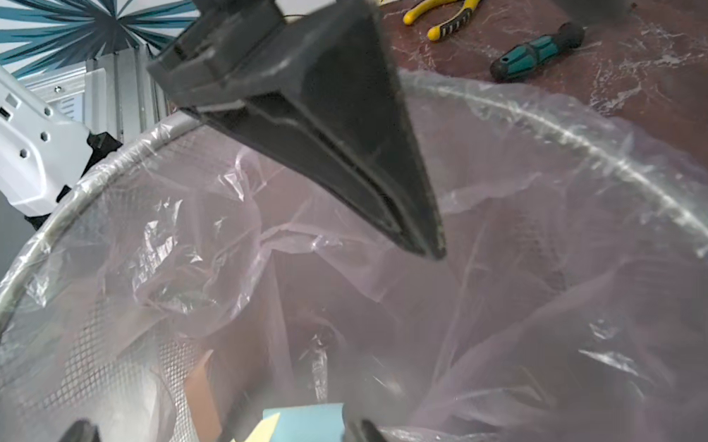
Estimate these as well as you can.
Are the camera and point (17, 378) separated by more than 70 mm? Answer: Yep.
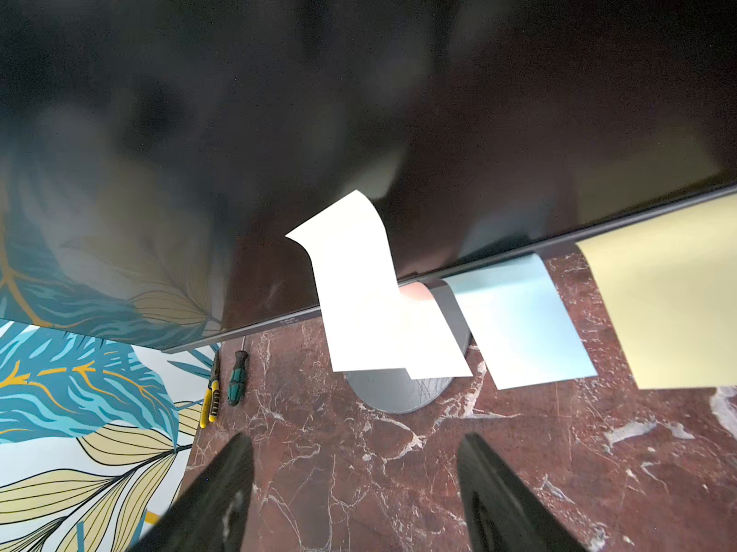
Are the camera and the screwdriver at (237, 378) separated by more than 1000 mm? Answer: Nope.
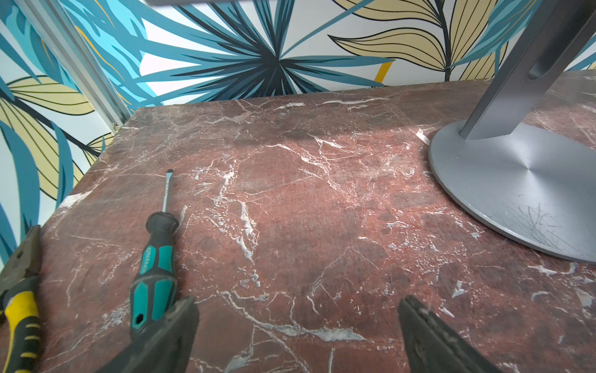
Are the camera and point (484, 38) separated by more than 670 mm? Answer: Nope.
